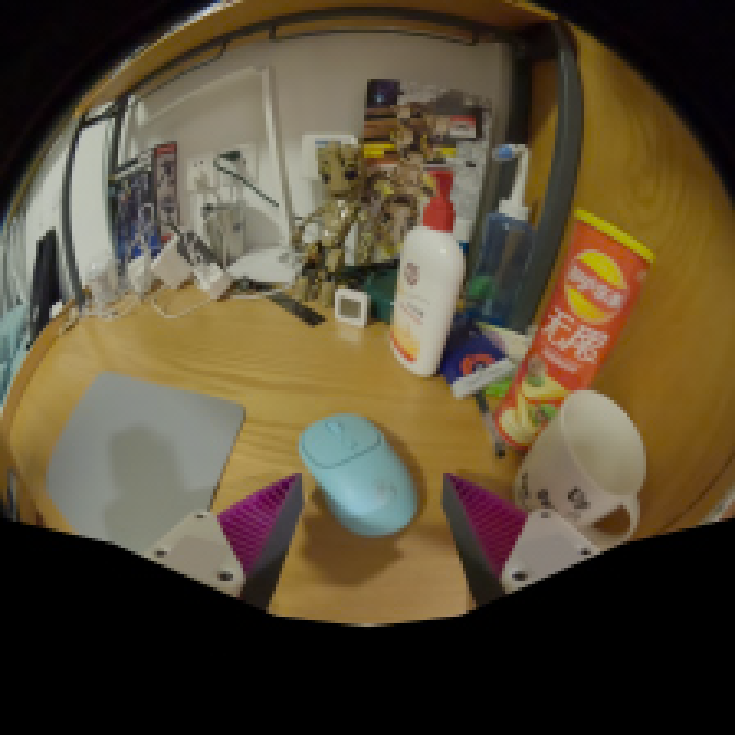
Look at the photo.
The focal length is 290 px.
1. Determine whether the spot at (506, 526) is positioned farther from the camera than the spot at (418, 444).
nope
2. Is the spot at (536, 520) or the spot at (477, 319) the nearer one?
The nearer one is the spot at (536, 520).
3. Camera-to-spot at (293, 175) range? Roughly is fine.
17 inches, roughly.
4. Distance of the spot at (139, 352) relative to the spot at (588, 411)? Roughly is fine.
It's about 20 inches.
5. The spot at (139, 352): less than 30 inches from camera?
yep
